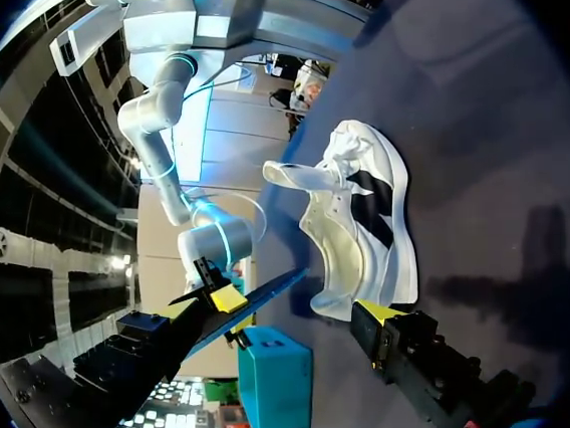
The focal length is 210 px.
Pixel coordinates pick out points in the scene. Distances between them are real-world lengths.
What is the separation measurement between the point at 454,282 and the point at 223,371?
2858 millimetres

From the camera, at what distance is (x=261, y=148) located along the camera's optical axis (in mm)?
2588

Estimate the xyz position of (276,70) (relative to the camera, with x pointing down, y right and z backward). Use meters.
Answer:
(-1.793, -0.089, -2.220)

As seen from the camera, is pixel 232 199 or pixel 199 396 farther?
pixel 199 396

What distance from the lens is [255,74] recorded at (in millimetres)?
2499

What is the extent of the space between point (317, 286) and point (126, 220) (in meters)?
6.184

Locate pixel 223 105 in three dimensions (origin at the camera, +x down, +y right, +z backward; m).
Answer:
(-1.449, -0.807, -2.489)

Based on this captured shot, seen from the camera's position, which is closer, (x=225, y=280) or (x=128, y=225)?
(x=225, y=280)

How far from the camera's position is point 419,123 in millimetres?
217

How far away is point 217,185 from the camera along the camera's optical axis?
230.8cm

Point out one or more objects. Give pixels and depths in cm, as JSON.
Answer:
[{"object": "insole", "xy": [260, 298], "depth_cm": 17.3}]

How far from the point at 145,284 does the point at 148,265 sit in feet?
0.767

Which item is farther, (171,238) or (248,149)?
(248,149)

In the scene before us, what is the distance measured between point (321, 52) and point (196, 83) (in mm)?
497

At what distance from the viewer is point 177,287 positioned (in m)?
2.055

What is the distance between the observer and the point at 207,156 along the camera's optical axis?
2.317 meters

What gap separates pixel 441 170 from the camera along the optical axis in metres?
0.191

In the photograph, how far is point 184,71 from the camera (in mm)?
509
